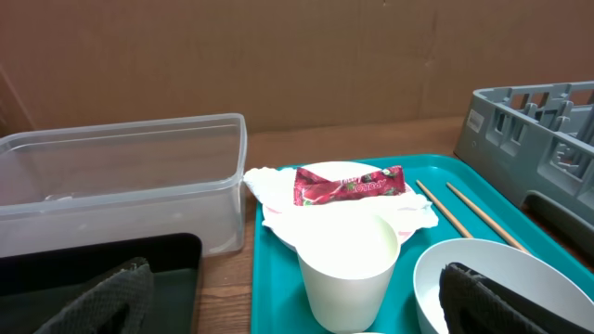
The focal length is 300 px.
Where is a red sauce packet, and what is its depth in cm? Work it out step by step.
Location: (316, 191)
Opposite edges: (294, 187), (403, 184)
Span in pixels = √((403 - 294)² + (187 - 184)²) = 109 px
True span ≈ 13.2 cm
Distance from the camera = focal length · true span / span in pixels = 300 · 13.2 / 109 = 36.3 cm
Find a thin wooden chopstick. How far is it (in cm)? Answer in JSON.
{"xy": [444, 210], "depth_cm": 36.2}
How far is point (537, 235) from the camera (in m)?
0.32
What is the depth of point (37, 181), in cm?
41.9
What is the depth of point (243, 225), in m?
0.34
